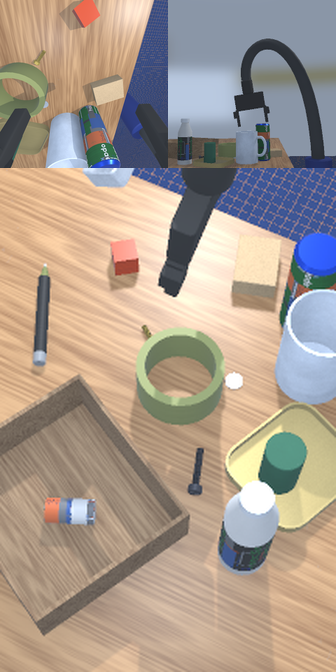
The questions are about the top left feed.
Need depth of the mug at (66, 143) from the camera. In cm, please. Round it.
20 cm
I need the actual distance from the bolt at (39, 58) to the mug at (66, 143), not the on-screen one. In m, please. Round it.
0.16 m
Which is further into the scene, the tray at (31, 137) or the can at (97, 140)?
the tray
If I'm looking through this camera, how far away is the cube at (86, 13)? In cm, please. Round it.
15 cm
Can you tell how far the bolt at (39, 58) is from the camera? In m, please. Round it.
0.19 m
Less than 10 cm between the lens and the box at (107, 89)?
no
